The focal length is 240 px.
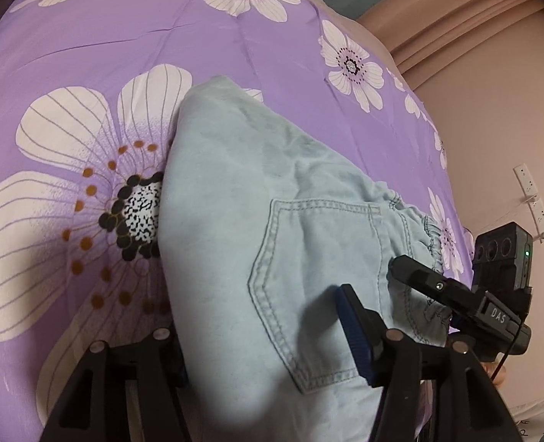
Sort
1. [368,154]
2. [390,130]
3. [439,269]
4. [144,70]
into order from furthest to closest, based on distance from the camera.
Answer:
[390,130], [368,154], [439,269], [144,70]

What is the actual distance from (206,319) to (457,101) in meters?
1.746

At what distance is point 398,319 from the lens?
0.147 metres

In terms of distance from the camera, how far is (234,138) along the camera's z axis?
118 millimetres

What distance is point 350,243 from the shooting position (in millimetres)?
135

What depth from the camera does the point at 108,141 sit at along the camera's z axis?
10.2cm

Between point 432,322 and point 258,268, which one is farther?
point 432,322

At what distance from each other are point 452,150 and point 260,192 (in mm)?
1519

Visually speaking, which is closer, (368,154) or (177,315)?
(177,315)

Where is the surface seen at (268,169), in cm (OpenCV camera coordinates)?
(-0.2, -2.8, 12.7)

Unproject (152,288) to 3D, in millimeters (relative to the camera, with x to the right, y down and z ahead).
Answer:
(-53, 29, 91)

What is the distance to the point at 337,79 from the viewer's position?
1.229ft

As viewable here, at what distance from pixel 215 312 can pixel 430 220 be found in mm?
212

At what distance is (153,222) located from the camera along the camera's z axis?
0.340 feet

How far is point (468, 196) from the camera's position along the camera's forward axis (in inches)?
38.32

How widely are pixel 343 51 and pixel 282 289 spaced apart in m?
0.528

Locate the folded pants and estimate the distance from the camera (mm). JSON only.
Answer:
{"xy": [267, 224], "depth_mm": 113}

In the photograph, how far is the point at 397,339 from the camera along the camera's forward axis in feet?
0.231
